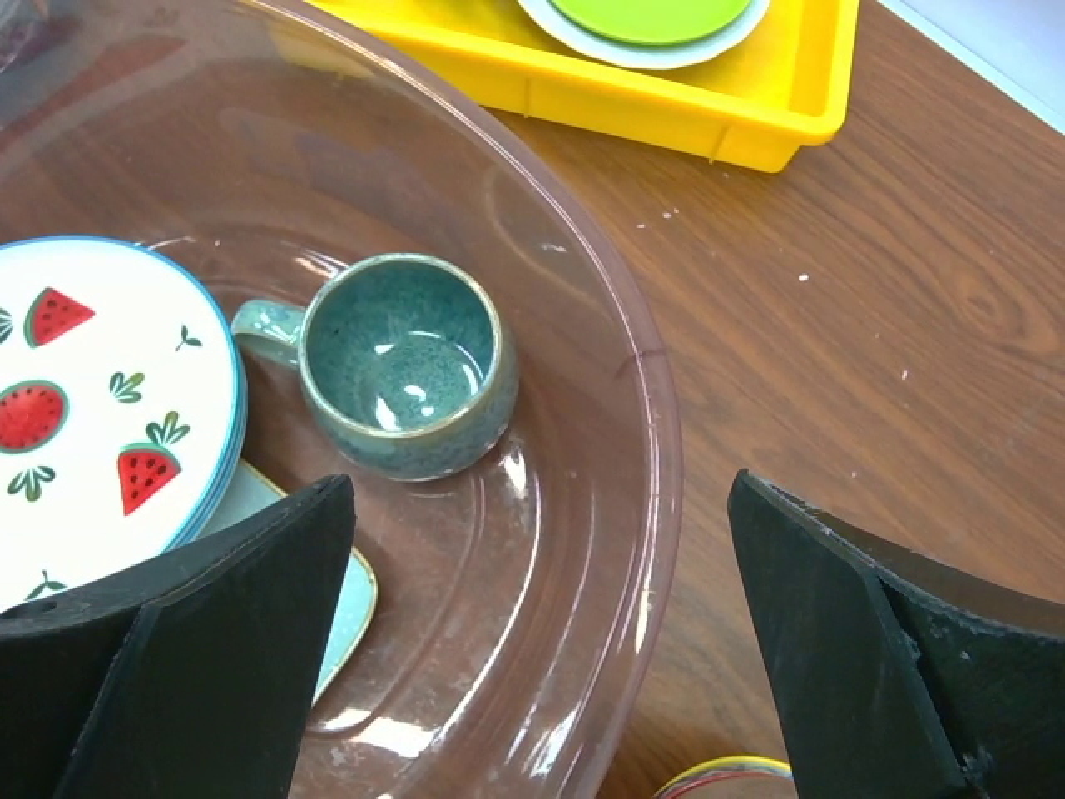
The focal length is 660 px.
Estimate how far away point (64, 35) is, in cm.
28.2
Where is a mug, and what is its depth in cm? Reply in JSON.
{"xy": [401, 353], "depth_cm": 37.4}
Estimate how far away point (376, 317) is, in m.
0.35
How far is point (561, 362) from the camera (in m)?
0.30
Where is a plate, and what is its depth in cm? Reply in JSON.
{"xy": [123, 403], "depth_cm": 32.6}
